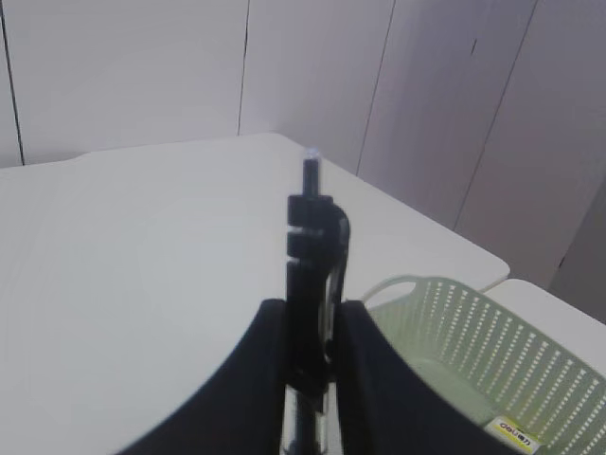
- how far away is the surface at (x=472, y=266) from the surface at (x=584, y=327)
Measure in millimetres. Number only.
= 148
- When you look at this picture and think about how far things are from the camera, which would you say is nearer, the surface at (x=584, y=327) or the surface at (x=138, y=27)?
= surface at (x=584, y=327)
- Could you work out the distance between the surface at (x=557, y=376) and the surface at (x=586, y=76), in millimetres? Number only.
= 1274
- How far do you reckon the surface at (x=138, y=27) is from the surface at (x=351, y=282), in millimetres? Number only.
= 545
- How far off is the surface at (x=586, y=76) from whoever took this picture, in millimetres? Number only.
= 1370
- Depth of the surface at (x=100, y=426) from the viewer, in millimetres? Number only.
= 367
